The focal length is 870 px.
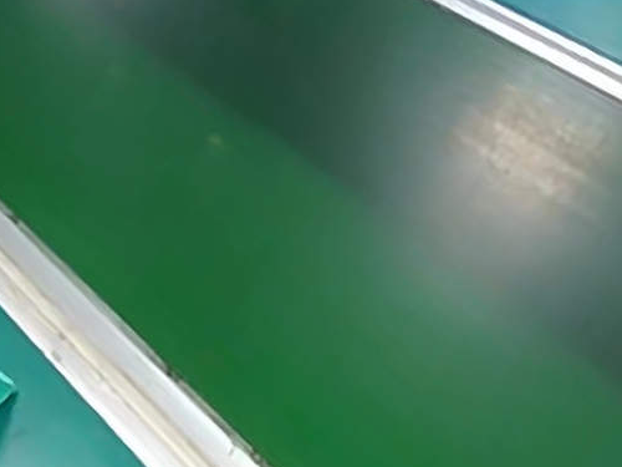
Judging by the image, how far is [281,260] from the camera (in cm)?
95.0

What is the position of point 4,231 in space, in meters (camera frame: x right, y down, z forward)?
(-0.166, 0.000, 0.458)

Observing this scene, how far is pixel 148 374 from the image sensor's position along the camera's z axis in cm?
41.3

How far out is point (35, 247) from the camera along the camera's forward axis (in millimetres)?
459

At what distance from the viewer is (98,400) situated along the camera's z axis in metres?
0.397

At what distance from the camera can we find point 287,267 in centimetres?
95.1

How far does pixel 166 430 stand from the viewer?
0.394m

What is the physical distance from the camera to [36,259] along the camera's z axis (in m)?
0.452

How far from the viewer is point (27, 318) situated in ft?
1.372

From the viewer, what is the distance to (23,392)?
0.402 metres
